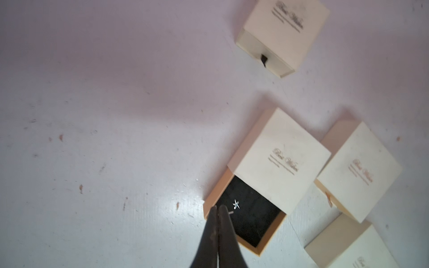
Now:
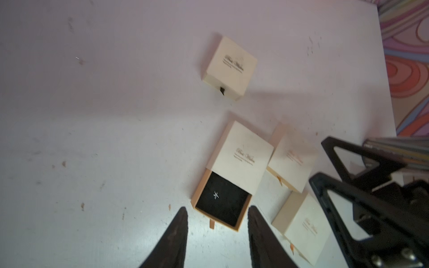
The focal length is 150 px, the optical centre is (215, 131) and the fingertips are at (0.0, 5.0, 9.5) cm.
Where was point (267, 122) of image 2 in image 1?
[324, 113]
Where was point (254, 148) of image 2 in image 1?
[301, 151]
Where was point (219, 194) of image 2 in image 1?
[241, 204]
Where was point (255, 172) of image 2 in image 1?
[297, 186]
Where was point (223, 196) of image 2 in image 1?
[246, 207]
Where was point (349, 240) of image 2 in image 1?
out of view
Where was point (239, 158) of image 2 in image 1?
[276, 163]
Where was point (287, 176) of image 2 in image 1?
[342, 196]
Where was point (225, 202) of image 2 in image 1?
[247, 215]
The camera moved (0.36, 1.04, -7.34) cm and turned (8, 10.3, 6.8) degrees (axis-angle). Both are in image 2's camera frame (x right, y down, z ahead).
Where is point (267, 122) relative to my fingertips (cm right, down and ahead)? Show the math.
Same point in image 1: (324, 113)
Lens distortion: small
With the camera's turn undone = (324, 113) rotated by (-8, -10.3, -6.8) degrees = (285, 125)
Disparity in x = 285 − 267 = 18 px
Pixels from centre = 285 − 215 = 70 px
Depth = (focal length × move right − pixels from centre × move ahead) / disparity = (150 × 0.36 − 70 × (-7.34)) / 18 = (54 − (-513.8)) / 18 = 567.8 / 18 = 31.5 cm
Right of the camera = (x − centre x) × depth / focal length = (267 − 215) × 31.5 / 150 = 10.9 cm
Down from the camera = (y − centre y) × depth / focal length = (122 − 131) × 31.5 / 150 = -1.9 cm
From the fingertips = (right, down, depth) − fingertips = (10.9, -1.9, 31.5) − (0.0, 5.0, 9.5) = (10.9, -6.9, 22.0) cm
Is that point where the fingertips would close? no
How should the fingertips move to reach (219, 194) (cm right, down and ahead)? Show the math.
Same point in image 1: (241, 204)
Lens distortion: small
With the camera's turn undone = (241, 204) rotated by (-8, -10.3, -6.8) degrees = (225, 228)
Disparity in y = 228 − 194 = 34 px
Pixels from centre = 228 − 131 = 97 px
Depth = (focal length × move down − pixels from centre × move ahead) / disparity = (150 × 1.04 − 97 × (-7.34)) / 34 = (156 − (-711.98)) / 34 = 867.98 / 34 = 25.5 cm
Right of the camera ≈ 0.8 cm
Down from the camera ≈ 10.0 cm
From the fingertips = (right, down, depth) − fingertips = (0.8, 10.0, 25.5) − (0.0, 5.0, 9.5) = (0.8, 5.0, 16.0) cm
Is that point where the fingertips would close? no
